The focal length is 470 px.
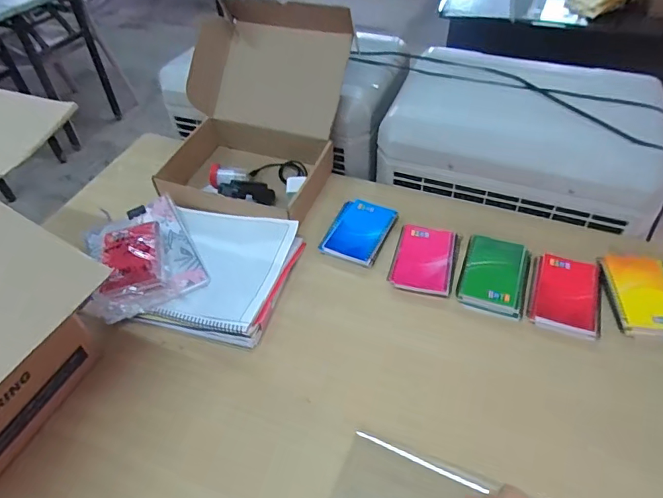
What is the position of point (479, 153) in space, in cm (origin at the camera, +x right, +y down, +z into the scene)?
(26.7, -17.1, 85.2)

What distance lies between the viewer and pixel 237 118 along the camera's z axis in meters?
1.046

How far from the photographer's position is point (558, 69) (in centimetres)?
103.1

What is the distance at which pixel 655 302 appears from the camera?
27.73 inches

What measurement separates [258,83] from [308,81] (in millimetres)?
121

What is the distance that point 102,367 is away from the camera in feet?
2.195

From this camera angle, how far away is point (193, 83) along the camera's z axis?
976mm

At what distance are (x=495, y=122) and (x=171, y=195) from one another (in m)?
0.616

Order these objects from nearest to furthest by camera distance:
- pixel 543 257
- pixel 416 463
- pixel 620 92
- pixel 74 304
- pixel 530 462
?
pixel 74 304
pixel 416 463
pixel 530 462
pixel 543 257
pixel 620 92

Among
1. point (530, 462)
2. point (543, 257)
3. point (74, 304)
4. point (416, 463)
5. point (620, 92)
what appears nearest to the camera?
point (74, 304)

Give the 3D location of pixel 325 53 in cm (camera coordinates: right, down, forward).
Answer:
(-1.4, -44.7, 108.5)

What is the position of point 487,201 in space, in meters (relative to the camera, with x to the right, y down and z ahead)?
(0.298, -0.090, 0.903)

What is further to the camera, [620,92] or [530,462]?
[620,92]

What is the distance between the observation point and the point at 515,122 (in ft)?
2.817

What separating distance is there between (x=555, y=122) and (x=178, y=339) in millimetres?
738

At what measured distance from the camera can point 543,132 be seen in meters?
0.839

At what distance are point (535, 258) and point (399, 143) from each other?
0.317 meters

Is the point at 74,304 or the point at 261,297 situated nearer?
the point at 74,304

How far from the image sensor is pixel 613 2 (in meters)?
1.873

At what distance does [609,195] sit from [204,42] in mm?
822

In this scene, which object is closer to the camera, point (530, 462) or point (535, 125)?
point (530, 462)

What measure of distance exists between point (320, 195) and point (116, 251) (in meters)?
0.385

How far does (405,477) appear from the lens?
0.564 metres
